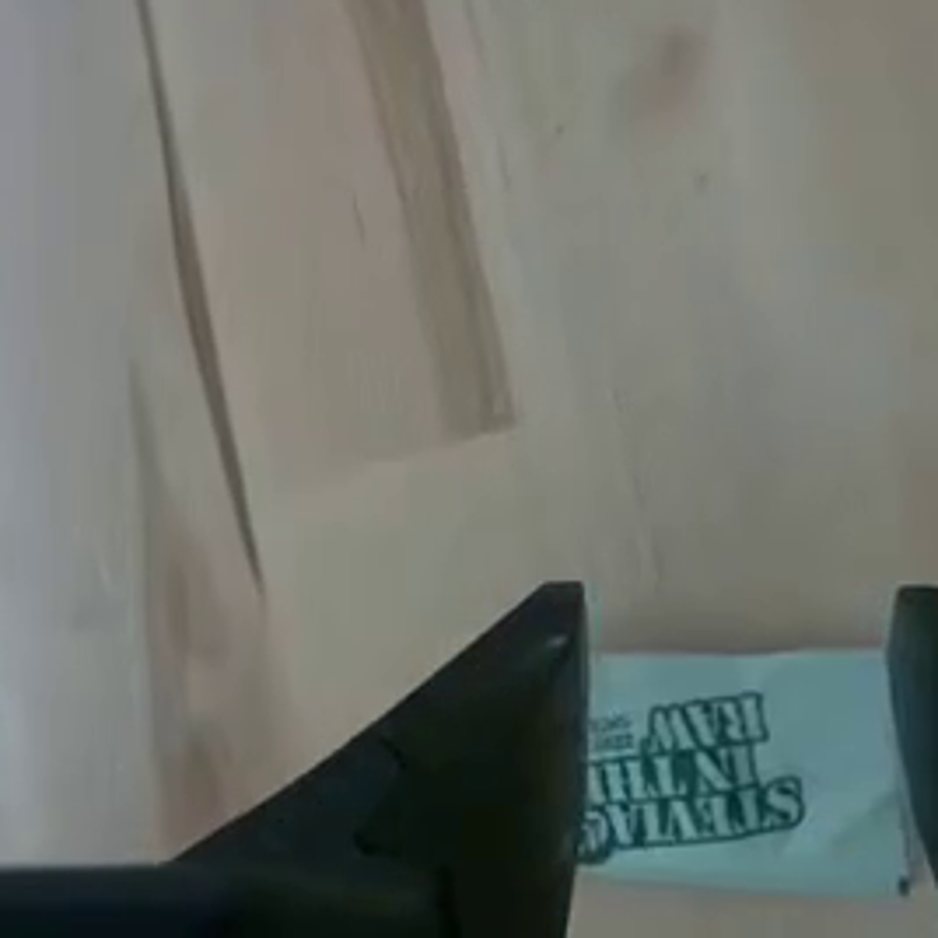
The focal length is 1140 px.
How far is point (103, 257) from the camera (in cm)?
17.4
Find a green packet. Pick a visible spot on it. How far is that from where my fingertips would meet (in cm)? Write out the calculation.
Where the fingertips would meet: at (745, 636), depth ≈ 11.0 cm
Green packet: at (743, 775), depth ≈ 14.8 cm
Ahead = object depth − fingertip depth = 14.8 − 11.0 = 3.8 cm
Right of the fingertips ≈ 0.3 cm
Down from the fingertips ≈ 2.5 cm
Distance = √(ahead² + right² + down²) = √(3.8² + 0.3² + 2.5²) = 4.6 cm
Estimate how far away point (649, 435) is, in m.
0.157
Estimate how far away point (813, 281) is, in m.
0.155
